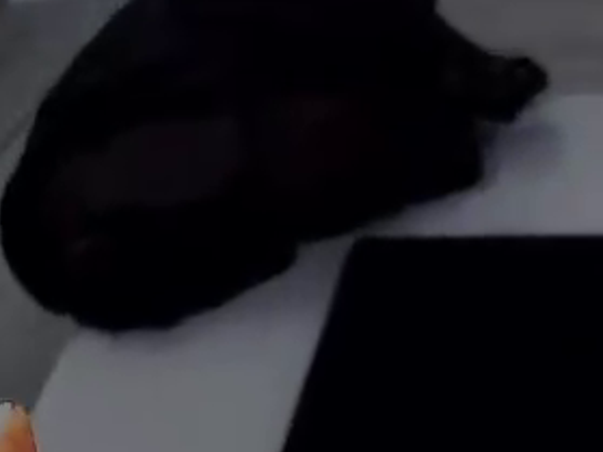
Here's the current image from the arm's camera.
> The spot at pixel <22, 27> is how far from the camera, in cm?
388.7 cm.
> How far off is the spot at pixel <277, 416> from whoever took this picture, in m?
Close to 0.796 m.
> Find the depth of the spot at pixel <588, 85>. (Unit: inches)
About 108.0 in from the camera.
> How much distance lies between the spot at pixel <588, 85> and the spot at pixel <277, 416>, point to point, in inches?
approx 83.4 in
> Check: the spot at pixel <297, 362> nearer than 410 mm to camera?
no
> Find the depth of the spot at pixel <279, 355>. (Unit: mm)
Maybe 851 mm.
